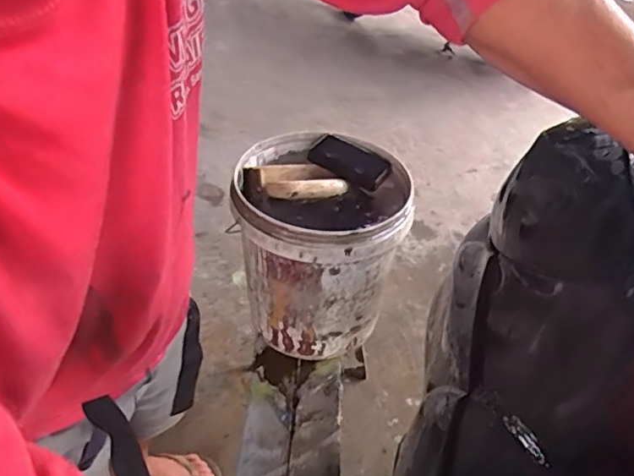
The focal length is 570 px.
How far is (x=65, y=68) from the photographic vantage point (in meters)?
0.222

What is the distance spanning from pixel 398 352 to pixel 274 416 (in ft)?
2.698

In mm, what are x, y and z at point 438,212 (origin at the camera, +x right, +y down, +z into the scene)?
(515, -107, 2402)

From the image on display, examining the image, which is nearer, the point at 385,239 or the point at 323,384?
the point at 385,239

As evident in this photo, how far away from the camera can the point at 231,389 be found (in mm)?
1634

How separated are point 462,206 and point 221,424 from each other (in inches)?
55.63

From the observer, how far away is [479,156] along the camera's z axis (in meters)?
2.749

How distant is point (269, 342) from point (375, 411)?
2.032ft

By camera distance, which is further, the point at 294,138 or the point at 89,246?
the point at 294,138

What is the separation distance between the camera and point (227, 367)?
5.525 feet

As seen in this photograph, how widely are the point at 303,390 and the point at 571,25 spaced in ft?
2.600

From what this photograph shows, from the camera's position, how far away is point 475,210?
2.425 meters

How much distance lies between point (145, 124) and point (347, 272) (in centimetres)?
63.0

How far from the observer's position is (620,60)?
355mm

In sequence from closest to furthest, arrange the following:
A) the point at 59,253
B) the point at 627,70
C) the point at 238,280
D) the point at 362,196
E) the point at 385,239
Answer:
the point at 59,253 < the point at 627,70 < the point at 385,239 < the point at 362,196 < the point at 238,280

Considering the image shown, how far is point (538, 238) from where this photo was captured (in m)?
0.546

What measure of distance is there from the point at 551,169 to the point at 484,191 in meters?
2.069

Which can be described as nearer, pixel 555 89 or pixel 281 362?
pixel 555 89

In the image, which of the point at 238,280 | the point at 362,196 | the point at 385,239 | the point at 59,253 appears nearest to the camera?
the point at 59,253

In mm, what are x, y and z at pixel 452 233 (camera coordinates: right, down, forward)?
(539, -17, 2251)

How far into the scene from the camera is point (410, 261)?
6.935ft

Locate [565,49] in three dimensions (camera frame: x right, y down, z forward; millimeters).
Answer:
(161, -122, 367)

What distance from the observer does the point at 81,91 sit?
22.8cm
